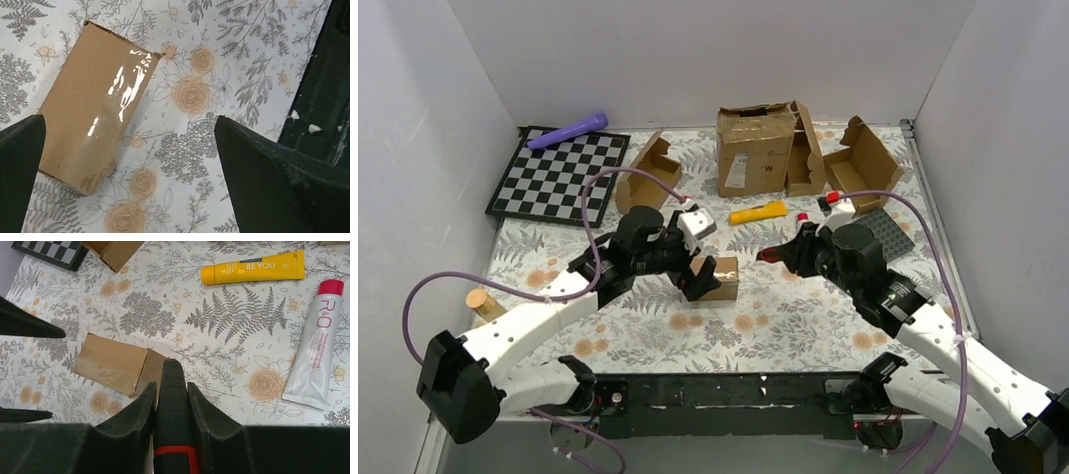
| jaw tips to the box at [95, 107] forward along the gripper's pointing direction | 39 millimetres |
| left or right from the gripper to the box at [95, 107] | Left |
